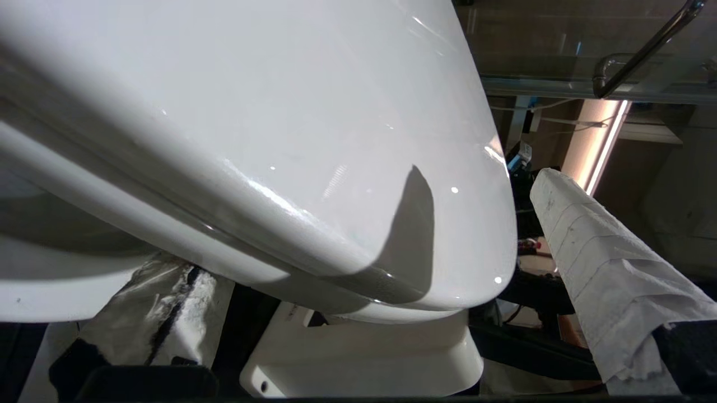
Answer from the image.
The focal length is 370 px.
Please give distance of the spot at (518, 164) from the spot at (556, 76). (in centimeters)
About 64.0 centimeters.

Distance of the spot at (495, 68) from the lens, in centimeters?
About 109.1 centimeters.

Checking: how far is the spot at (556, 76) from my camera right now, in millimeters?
About 1031 millimeters.

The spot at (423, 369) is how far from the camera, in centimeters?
About 33.9 centimeters.

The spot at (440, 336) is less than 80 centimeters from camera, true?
Yes.

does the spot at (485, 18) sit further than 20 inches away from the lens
Yes.

